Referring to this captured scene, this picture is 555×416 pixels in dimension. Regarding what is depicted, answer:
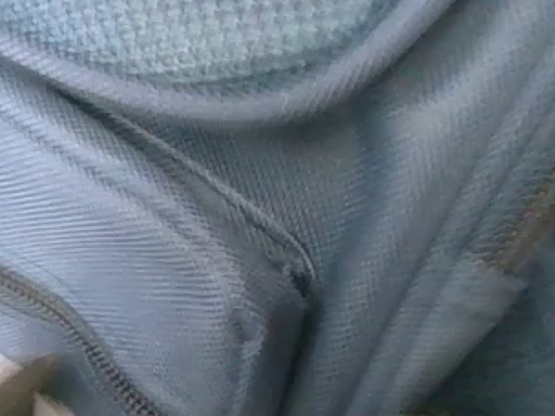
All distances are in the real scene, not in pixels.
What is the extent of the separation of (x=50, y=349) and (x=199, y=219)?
0.04m

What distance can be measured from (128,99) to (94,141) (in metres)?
0.01

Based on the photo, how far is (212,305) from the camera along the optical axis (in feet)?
0.35

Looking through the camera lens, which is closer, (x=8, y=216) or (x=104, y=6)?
(x=104, y=6)

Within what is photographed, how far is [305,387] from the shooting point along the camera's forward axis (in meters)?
0.11

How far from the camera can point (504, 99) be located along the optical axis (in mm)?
97

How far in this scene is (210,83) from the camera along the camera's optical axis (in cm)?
9.9

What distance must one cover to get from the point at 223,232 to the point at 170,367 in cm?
2.3

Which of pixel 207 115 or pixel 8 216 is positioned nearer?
pixel 207 115

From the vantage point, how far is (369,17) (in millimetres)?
94

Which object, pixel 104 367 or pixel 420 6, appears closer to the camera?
pixel 420 6

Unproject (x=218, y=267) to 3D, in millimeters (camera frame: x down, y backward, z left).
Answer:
(9, -107, 9)

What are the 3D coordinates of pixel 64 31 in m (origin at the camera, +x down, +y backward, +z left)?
(-0.024, -0.102, 0.030)

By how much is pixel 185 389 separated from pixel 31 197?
0.128ft

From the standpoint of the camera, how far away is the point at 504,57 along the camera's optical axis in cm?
9.7

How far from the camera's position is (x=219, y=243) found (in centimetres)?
10.7

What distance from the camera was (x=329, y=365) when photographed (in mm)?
109

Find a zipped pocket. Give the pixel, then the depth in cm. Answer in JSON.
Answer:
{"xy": [30, 285], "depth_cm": 12.4}
